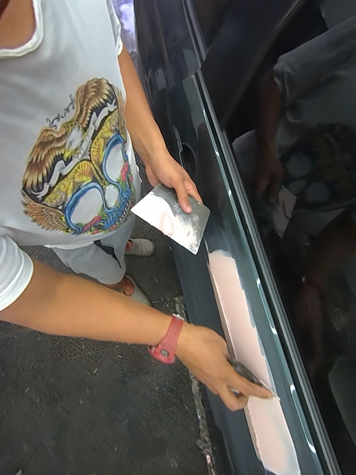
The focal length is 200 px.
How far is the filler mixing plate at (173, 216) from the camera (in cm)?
39.6
